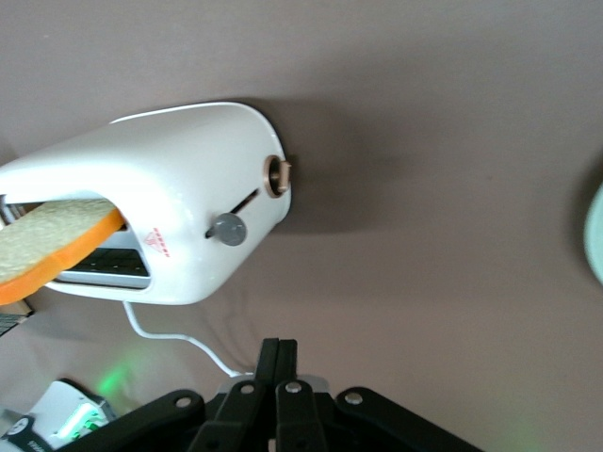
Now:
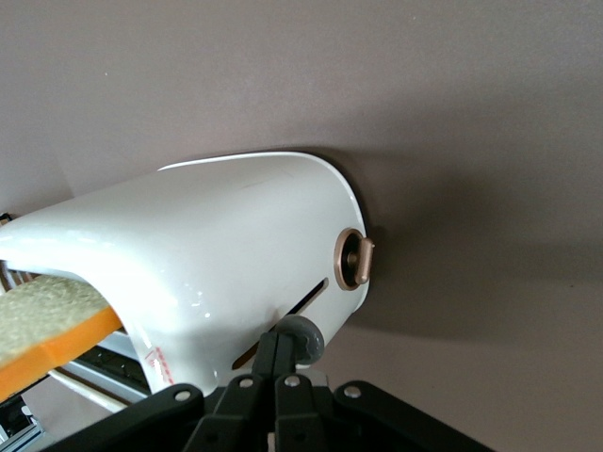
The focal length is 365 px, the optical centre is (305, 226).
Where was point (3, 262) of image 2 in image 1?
[2, 196]
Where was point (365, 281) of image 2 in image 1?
[285, 190]
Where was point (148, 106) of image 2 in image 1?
[93, 67]
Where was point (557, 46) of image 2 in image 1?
[392, 26]
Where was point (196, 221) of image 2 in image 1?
[169, 148]
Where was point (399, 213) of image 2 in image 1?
[307, 143]
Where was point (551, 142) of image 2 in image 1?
[395, 88]
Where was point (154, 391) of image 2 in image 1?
[151, 265]
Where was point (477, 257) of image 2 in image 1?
[360, 170]
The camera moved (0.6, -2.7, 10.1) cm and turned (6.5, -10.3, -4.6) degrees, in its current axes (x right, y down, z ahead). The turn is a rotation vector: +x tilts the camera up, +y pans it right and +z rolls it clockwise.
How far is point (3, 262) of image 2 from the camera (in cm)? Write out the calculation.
Match in image 1: (2, 196)
Lens distortion: small
With the camera's turn undone = (2, 196) rotated by (-6.5, 10.3, 4.6) degrees = (102, 220)
Shift in x = 102 − 3 = 99 px
Pixels from centre = 102 − 305 = -203 px
Depth = (focal length × move right − pixels from centre × move ahead) / shift = (365 × 0.6 − (-203) × 10.1) / 99 = (219 − (-2050.3)) / 99 = 2269.3 / 99 = 22.9 cm
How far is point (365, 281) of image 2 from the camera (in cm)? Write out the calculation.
Match in image 1: (285, 190)
Lens distortion: small
With the camera's turn undone = (285, 190) rotated by (-6.5, 10.3, 4.6) degrees = (352, 233)
Shift in y = 233 − 281 = -48 px
Pixels from centre = 233 − 226 = 7 px
Depth = (focal length × move down − pixels from centre × move ahead) / shift = (365 × (-2.7) − 7 × 10.1) / (-48) = (-985.5 − 70.7) / (-48) = -1056.2 / (-48) = 22.0 cm
